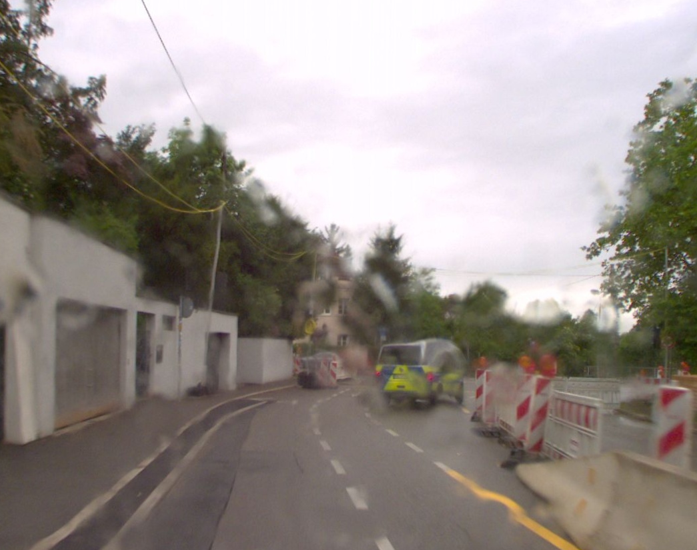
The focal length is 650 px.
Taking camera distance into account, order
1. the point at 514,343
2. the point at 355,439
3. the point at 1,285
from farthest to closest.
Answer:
the point at 514,343 → the point at 355,439 → the point at 1,285

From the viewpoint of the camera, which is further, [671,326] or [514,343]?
[514,343]

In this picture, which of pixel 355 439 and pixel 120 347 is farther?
pixel 120 347

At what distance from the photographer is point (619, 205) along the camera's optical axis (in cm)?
3004

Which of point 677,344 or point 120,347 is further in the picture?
point 677,344

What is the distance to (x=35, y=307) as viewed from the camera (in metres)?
9.63

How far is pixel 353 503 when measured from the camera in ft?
21.3

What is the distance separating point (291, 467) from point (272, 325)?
21.3 metres

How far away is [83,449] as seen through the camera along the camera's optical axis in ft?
29.4

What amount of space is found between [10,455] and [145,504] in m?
3.34

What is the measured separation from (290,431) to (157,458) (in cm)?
393

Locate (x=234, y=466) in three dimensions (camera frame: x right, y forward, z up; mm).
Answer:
(-1554, 8350, -2535)

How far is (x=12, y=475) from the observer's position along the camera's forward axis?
6876 mm

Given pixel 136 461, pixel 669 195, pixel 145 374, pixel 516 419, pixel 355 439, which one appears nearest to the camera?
pixel 136 461

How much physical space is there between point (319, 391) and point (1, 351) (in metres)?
18.0

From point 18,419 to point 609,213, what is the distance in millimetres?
27598

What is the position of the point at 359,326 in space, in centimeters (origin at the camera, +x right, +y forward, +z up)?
(66, 5737, -454)

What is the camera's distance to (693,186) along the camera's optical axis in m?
22.7

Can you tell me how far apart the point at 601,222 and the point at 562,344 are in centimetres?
2301

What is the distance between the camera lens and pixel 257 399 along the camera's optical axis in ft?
66.1

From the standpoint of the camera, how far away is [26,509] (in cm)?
543

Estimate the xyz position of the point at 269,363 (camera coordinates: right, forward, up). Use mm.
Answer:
(-3672, 28880, -3985)

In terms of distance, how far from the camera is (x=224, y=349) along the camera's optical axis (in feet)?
77.1
